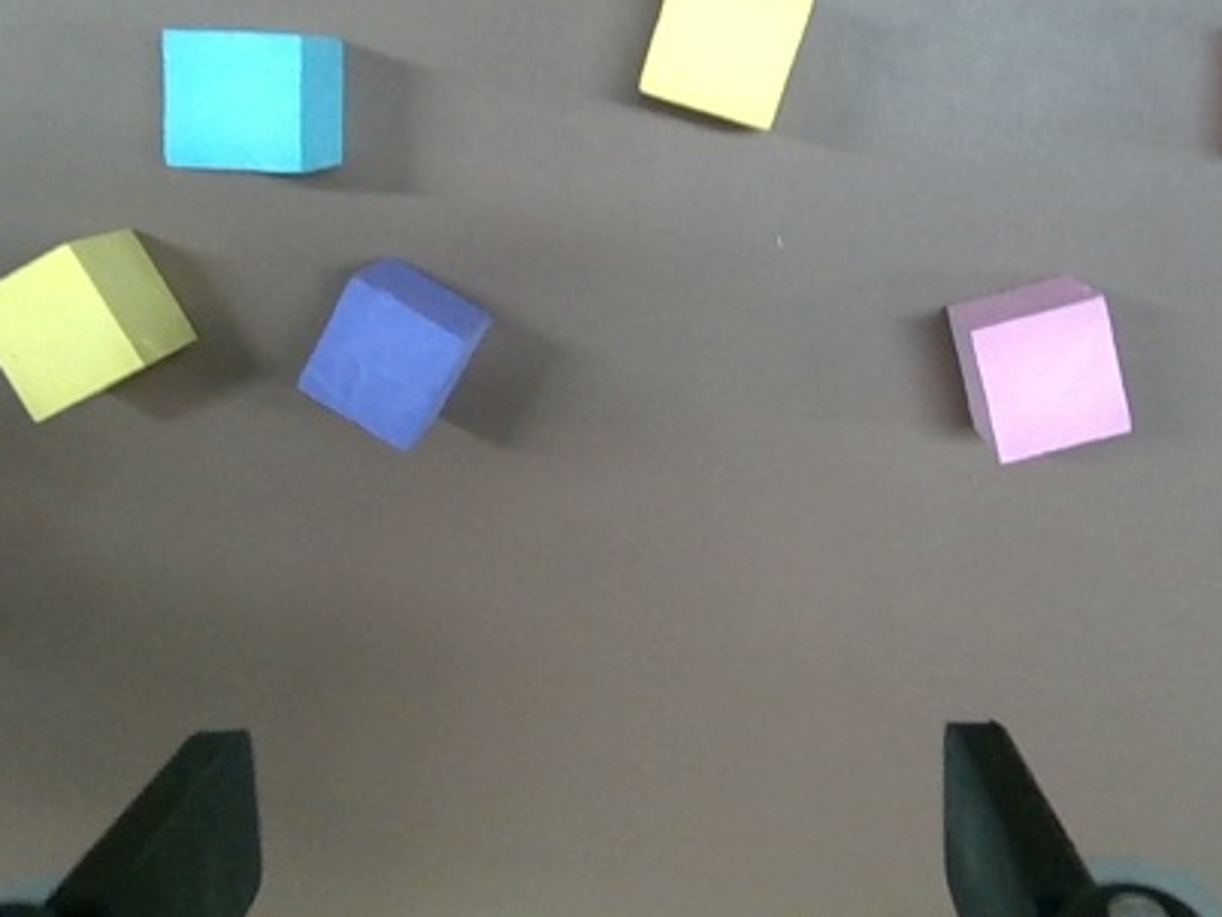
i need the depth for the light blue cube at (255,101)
~19.8 inches
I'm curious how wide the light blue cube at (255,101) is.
~3.0 inches
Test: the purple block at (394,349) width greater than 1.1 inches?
Yes
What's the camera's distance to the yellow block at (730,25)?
~19.1 inches
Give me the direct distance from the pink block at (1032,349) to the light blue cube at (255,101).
~13.9 inches
